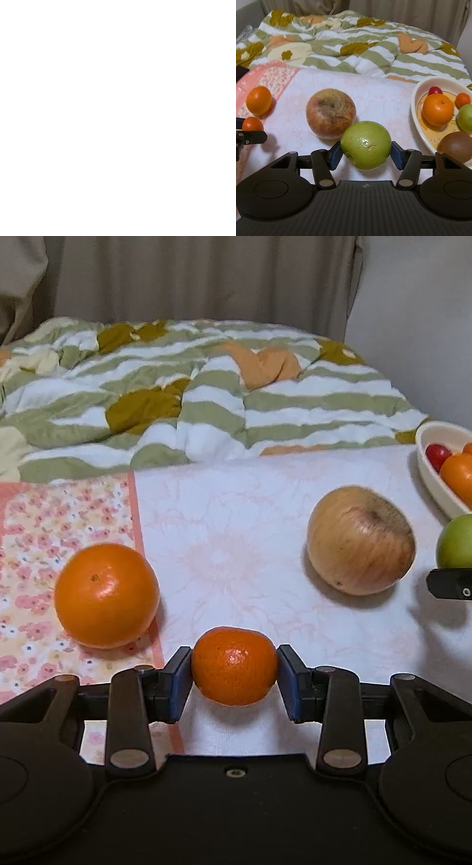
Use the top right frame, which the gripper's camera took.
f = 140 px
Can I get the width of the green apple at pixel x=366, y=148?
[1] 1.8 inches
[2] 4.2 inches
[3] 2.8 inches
1
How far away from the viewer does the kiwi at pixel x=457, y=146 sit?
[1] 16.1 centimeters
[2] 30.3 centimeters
1
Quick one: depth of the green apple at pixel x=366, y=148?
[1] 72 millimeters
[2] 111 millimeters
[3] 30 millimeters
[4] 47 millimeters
2
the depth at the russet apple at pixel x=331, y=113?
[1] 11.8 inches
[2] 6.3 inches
2
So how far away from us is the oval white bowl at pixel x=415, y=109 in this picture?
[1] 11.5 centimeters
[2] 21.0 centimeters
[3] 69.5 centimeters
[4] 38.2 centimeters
2
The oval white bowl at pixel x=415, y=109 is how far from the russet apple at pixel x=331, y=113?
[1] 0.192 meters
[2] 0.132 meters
2
